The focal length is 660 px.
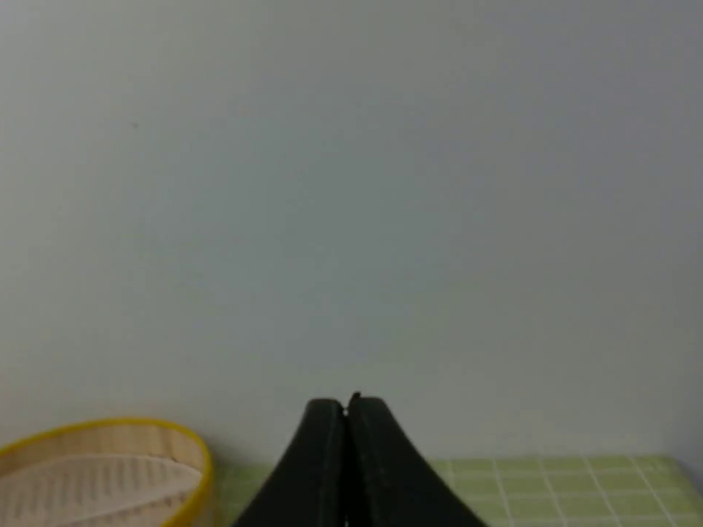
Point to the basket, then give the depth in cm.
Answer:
(81,431), 69.7 cm

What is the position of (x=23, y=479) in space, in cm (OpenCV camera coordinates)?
(-33.5, 22.1, 66.4)

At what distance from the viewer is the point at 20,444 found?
0.670 metres

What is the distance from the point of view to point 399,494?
82mm

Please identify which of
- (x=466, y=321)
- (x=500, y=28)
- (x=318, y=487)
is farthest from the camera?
(x=466, y=321)

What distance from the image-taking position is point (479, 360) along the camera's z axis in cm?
66.5

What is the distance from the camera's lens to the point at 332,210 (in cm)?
63.0

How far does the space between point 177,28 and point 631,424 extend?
22.43 inches

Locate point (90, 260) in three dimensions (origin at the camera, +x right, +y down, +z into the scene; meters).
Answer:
(-0.264, -0.003, 0.664)

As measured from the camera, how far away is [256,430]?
712 millimetres

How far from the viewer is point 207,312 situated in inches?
26.49

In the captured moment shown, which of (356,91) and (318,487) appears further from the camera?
(356,91)

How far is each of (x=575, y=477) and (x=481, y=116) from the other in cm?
35.5

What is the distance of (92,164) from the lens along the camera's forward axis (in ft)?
2.067

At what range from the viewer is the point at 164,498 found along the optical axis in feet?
2.054

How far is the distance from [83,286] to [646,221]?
0.547 metres
